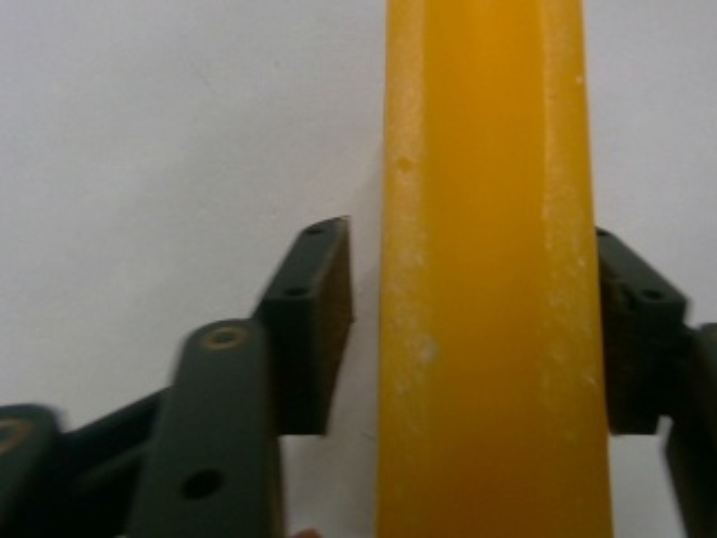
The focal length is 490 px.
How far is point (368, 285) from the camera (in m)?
0.128
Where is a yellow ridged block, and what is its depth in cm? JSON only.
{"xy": [496, 465], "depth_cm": 6.9}
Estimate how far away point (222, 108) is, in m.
0.135
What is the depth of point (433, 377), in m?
0.072
